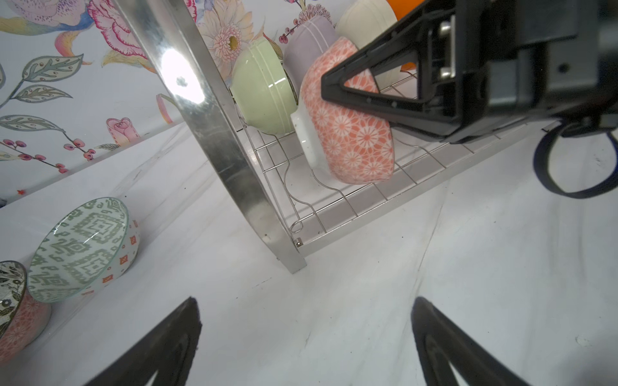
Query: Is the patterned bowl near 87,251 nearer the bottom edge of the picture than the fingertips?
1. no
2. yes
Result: 1. no
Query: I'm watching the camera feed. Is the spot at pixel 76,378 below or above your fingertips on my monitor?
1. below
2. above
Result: 1. below
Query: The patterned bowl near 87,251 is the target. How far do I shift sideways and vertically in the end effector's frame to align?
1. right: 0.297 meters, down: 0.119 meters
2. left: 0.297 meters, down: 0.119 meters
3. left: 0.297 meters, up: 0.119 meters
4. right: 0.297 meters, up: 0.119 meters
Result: 2. left: 0.297 meters, down: 0.119 meters
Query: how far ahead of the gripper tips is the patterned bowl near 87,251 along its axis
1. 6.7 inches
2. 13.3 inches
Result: 1. 6.7 inches
